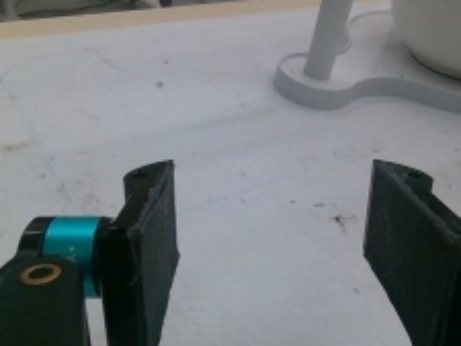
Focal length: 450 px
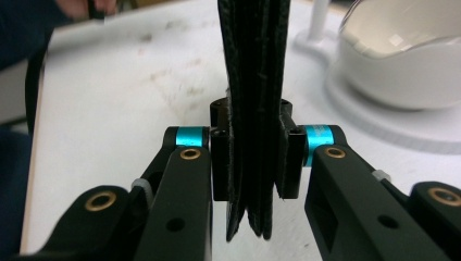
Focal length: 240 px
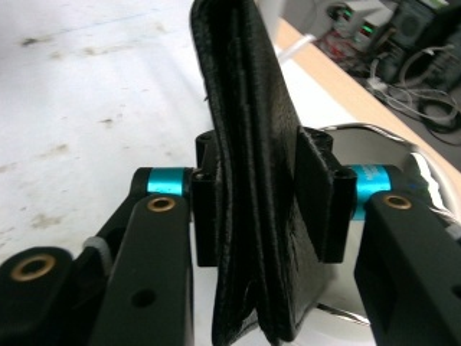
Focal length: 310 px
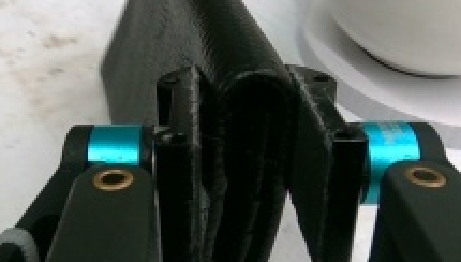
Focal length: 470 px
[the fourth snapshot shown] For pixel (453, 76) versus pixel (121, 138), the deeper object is pixel (453, 76).
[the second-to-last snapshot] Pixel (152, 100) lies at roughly 344 millimetres from the camera.
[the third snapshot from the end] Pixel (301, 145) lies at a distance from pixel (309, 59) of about 273 millimetres.
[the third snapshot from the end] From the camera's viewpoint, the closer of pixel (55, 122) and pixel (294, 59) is pixel (55, 122).
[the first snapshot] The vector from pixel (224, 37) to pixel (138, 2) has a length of 1726 millimetres.
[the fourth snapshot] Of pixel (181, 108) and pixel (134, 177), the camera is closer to pixel (134, 177).
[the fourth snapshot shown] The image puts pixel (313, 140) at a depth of 93 millimetres.
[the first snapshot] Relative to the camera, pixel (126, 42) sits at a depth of 347 millimetres.
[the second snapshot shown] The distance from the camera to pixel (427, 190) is 61 millimetres.
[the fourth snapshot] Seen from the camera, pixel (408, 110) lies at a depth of 238 millimetres.
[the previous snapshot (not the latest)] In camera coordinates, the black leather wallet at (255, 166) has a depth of 83 millimetres.
